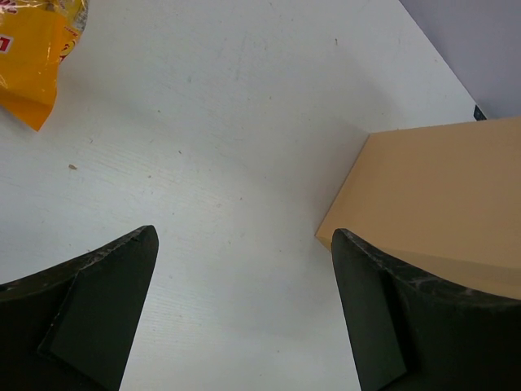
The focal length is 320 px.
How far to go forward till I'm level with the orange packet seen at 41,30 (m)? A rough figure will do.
~0.16 m
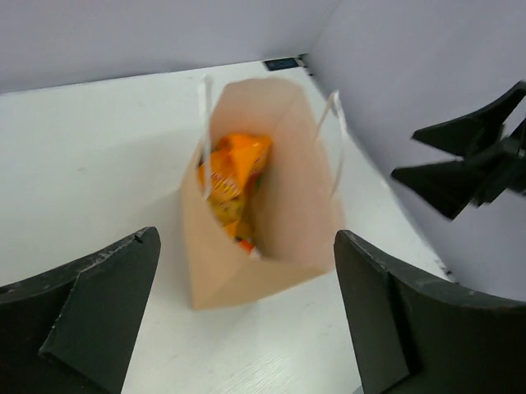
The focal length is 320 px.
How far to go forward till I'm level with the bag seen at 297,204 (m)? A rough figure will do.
~0.17 m
